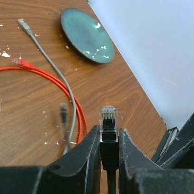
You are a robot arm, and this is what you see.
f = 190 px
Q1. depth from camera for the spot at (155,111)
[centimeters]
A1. Roughly 73.9 cm.

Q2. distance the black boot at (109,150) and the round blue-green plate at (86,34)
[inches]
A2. Roughly 22.6 in.

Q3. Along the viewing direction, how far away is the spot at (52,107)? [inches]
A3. Roughly 16.9 in.

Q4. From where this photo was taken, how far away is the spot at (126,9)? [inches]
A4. Roughly 29.8 in.

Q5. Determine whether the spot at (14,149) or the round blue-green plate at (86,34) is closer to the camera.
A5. The spot at (14,149).

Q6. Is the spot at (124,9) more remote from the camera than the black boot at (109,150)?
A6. Yes.

